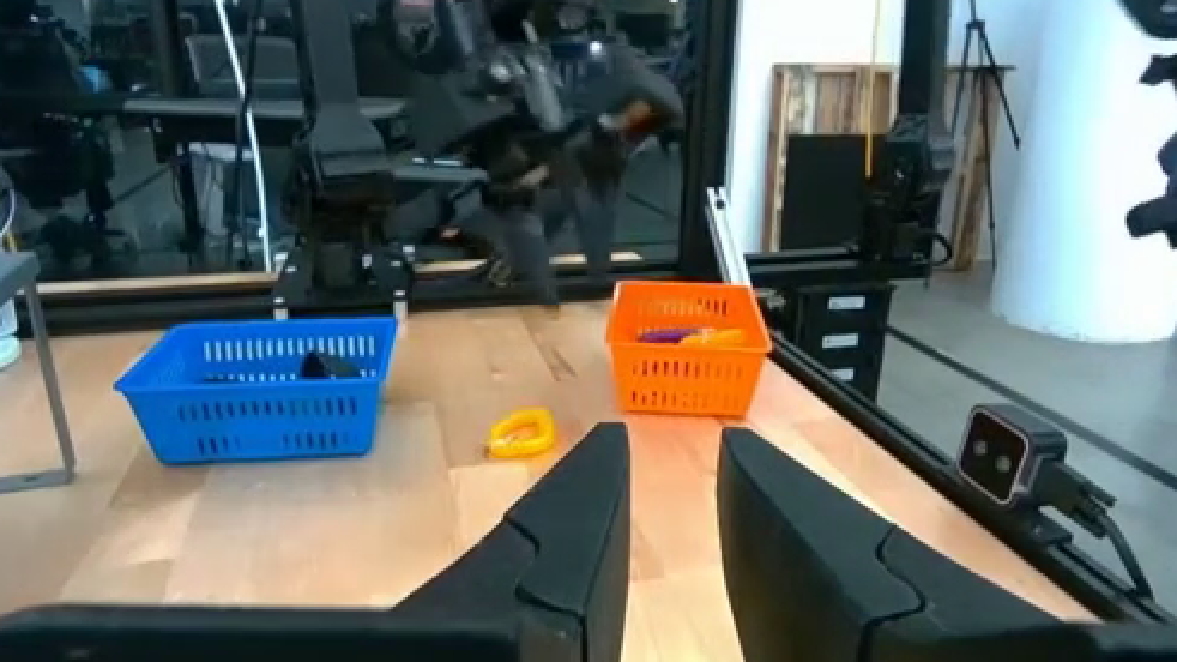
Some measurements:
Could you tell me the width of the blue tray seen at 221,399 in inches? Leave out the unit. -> 5.6
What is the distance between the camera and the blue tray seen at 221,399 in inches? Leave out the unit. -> 17.6
